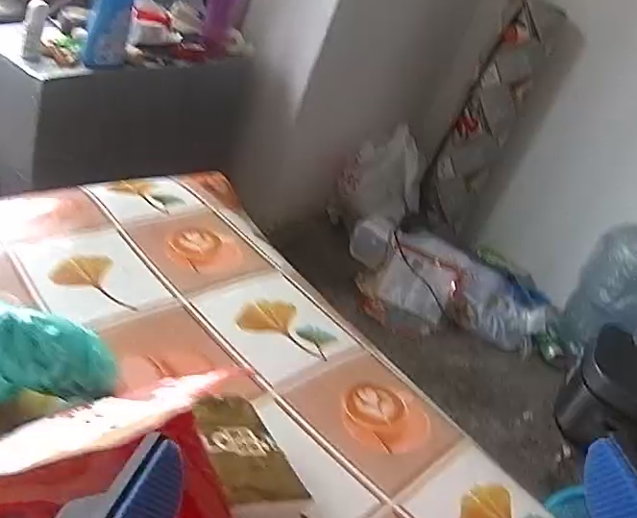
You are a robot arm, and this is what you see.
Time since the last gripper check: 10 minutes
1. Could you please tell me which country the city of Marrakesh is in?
Morocco
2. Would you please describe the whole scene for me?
A table with a patterned cover of leaves and coffee cups fills much of the view, with a red package and a green plastic bag on it. Behind it, a grey surface holds bottles and other clutter. Plastic bags and other items lie on the floor against the pale walls on the right.
3. which of pixel <628, 424> and pixel <248, 72> does the camera see from farther away
Answer in a sentence.
Pixel <248, 72> is further away.
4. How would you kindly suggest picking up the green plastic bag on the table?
Grasp the bag gently and lift it slowly, so the thin plastic doesn't tear and nothing spills out.
5. Is pixel <402, 282> more than 2 m from where the picture was taken? Write 1 for yes and 0 for no.
0
6. Tell me if the spot near <248, 448> is nearer to the camera than 0.13 m. Write 1 for yes and 0 for no.
0
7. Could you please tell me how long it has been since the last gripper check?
It has been 10 minutes since the last gripper check.
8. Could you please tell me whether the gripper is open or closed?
The gripper is open, with its two blue fingertips spread well apart.
